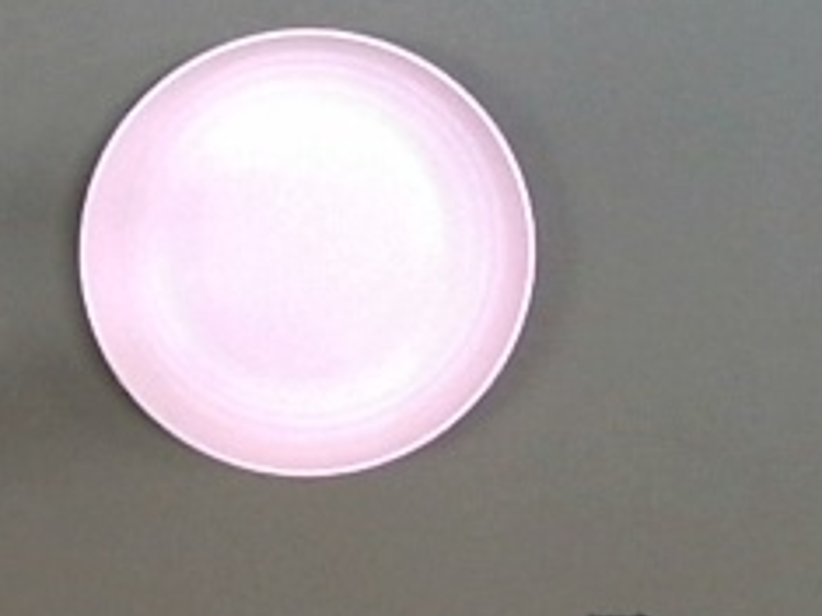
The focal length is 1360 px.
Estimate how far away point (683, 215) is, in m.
0.605
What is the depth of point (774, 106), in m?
0.598
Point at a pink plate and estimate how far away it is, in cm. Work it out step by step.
Location: (306, 211)
Edges: (82, 252), (533, 252)
Apparent size = 533 − 82 = 451 px
Physical size ≈ 19.5 cm
Distance = focal length × physical size ÷ apparent size = 1360 × 19.5 ÷ 451 = 58.8 cm
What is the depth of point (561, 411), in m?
0.617
